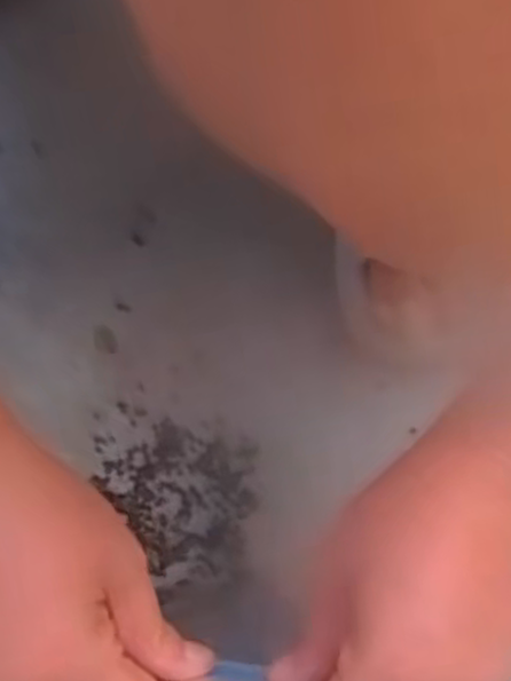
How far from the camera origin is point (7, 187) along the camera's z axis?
0.593 meters

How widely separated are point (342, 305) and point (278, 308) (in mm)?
37

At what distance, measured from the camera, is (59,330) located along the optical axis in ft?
1.798

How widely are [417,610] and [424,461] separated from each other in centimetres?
5.1

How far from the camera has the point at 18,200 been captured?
58.8cm

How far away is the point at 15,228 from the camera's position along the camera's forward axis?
0.581 m

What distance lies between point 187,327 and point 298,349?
68mm

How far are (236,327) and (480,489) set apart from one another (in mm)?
255

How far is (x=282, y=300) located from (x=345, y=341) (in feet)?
0.147

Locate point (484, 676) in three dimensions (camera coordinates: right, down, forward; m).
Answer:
(0.077, 0.114, 0.275)

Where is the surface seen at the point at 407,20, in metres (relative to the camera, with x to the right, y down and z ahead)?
(0.024, -0.049, 0.141)

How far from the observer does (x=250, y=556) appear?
18.62 inches

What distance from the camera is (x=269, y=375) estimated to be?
50.9cm

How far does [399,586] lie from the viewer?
283mm

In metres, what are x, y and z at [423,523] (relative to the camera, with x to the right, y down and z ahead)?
(0.058, 0.063, 0.289)

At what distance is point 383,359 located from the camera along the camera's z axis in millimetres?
498

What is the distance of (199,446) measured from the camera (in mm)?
501
